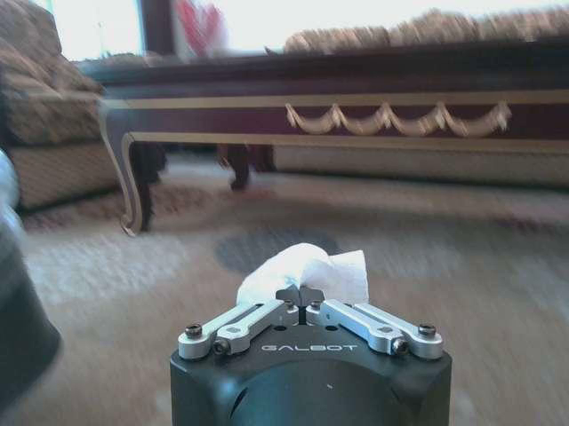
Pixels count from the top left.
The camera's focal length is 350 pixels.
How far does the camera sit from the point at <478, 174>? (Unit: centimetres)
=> 170.7 cm
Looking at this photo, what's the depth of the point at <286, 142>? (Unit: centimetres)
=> 85.3 cm
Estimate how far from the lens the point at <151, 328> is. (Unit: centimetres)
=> 65.9 cm
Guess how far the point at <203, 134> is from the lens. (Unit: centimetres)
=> 93.4 cm
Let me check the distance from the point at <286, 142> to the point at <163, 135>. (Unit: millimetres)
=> 375 mm
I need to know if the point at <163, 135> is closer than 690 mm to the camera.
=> No
